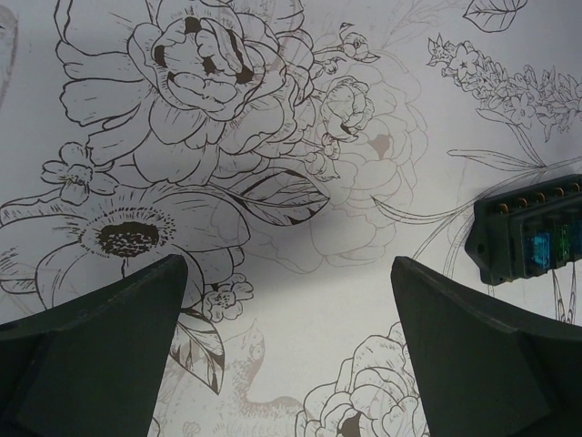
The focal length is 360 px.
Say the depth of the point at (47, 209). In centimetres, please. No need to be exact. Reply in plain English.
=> The distance from the camera to the point at (47, 209) is 14 centimetres.
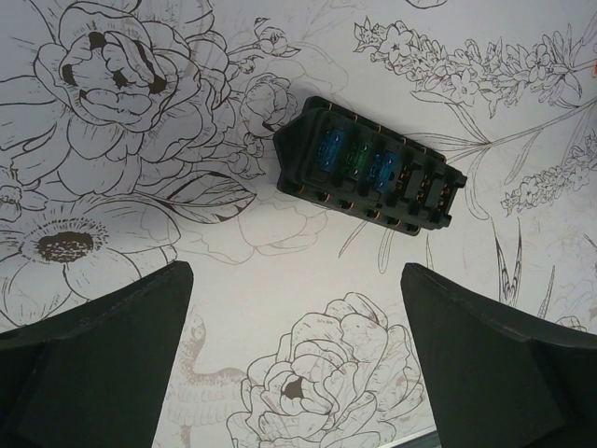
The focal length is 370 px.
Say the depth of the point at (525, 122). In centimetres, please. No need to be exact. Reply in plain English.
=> The distance from the camera to the point at (525, 122) is 24 centimetres.
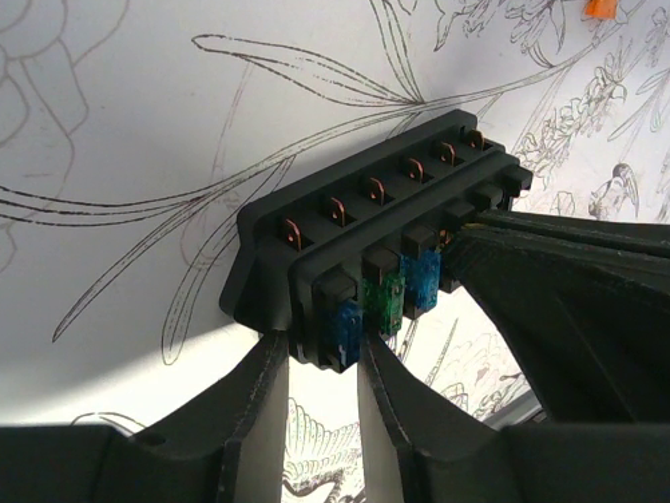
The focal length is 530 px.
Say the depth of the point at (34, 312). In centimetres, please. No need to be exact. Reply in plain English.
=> The distance from the camera to the point at (34, 312) is 11 centimetres.
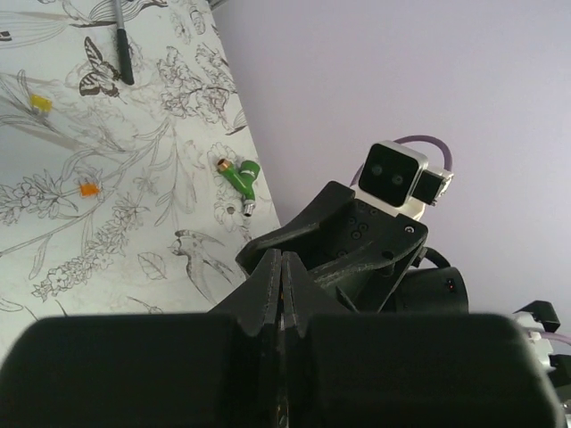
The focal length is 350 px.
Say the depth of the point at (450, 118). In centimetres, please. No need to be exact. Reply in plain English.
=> The distance from the camera to the point at (450, 118) is 67 centimetres.
